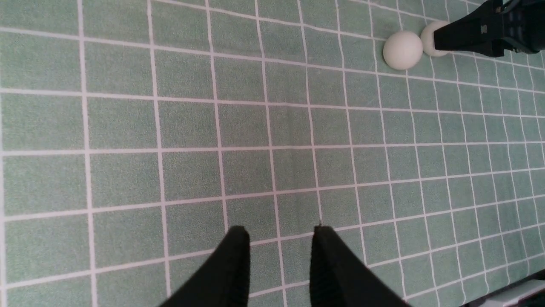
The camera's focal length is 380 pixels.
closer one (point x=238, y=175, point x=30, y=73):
point x=30, y=73
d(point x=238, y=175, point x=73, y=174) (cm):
12
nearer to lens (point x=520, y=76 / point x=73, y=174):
point x=73, y=174
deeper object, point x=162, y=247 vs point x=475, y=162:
point x=475, y=162
